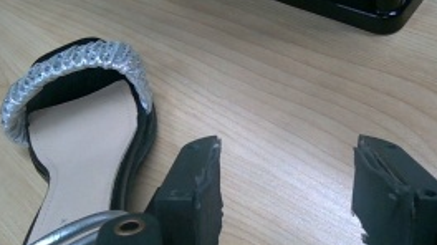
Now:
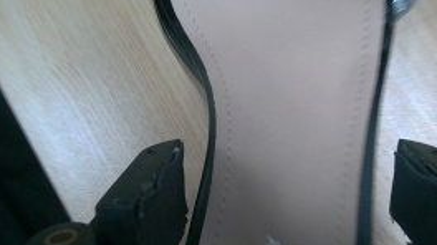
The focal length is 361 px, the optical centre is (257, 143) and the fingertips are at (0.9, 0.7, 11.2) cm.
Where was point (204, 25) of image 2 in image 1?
[51, 155]
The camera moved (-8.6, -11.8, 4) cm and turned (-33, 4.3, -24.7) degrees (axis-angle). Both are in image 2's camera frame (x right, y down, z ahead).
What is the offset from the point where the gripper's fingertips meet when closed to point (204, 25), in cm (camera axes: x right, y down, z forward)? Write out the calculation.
Same point in image 1: (51, 155)
Lens distortion: small
Without the rotation = (51, 155) rotated by (33, -4.3, 24.7) degrees = (25, -209)
Disparity in y = -209 - 25 = -234 px
Pixels from centre = -209 - 143 = -352 px
Depth = (focal length × move down - pixels from centre × move ahead) / disparity = (361 × (-11.8) - (-352) × 4) / (-234) = (-4259.8 - (-1408)) / (-234) = -2851.8 / (-234) = 12.2 cm
Right of the camera = (x - centre x) × depth / focal length = (204 - 257) × 12.2 / 361 = -1.8 cm
Down from the camera = (y - centre y) × depth / focal length = (25 - 143) × 12.2 / 361 = -4.0 cm
From the fingertips = (right, down, depth) - fingertips = (-1.8, -4.0, 12.2) - (0.9, 0.7, 11.2) = (-2.7, -4.7, 1.0) cm
Between the fingers? no
